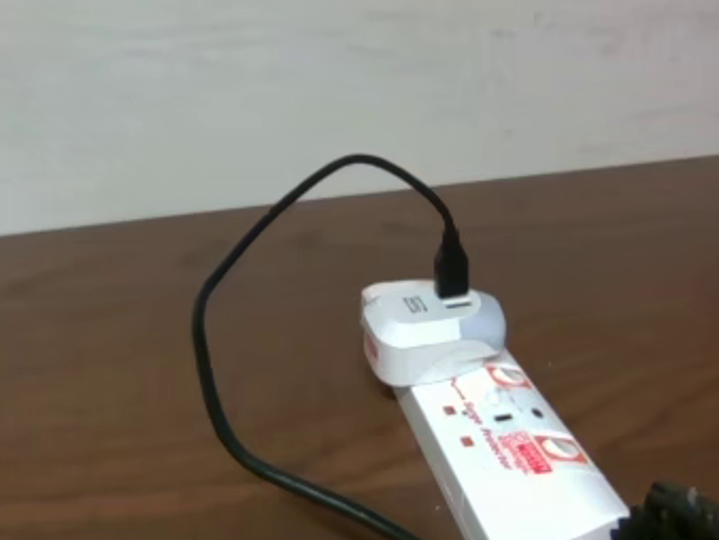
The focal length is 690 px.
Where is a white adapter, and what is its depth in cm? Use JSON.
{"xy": [432, 336], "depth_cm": 34.0}
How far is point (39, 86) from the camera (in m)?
0.546
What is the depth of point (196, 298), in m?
0.488
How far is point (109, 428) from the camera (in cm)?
37.3
